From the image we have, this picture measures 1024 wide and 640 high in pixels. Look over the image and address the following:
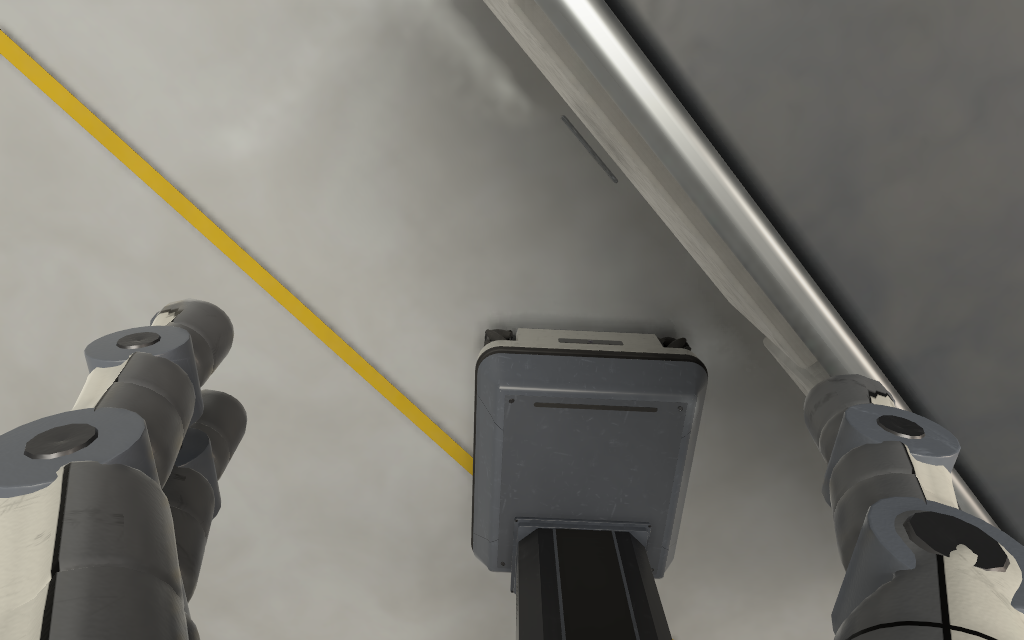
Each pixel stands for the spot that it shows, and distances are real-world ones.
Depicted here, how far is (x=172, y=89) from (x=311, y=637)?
1.568 meters

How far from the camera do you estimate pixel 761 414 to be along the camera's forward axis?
4.460 feet

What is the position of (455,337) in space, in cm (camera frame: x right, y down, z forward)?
(-13.6, 4.2, 130.0)

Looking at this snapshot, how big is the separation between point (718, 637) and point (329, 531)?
1.208 meters

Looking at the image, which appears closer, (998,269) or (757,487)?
(998,269)

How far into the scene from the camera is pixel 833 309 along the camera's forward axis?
24.8 centimetres

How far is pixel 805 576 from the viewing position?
5.075 feet

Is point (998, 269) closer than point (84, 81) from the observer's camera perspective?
Yes

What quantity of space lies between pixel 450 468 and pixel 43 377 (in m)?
1.053

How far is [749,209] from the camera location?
23.0 centimetres

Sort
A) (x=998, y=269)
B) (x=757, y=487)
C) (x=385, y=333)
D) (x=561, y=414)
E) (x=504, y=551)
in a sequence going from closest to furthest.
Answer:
(x=998, y=269), (x=561, y=414), (x=504, y=551), (x=385, y=333), (x=757, y=487)

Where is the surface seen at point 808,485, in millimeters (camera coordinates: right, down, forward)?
(789, 440, 1434)

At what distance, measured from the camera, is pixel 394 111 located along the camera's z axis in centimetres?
111.9

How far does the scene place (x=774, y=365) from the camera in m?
1.310

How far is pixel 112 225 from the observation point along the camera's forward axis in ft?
3.993

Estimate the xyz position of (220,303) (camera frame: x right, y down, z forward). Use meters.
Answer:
(-0.692, -0.039, 1.280)

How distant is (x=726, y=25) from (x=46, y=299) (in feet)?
5.269

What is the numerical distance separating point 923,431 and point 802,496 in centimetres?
158.6

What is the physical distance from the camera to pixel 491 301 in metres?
1.265

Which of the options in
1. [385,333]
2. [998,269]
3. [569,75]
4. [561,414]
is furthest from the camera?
[385,333]

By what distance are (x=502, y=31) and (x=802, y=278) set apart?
1000 mm

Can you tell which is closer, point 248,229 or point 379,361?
point 248,229

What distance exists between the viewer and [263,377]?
1349 mm
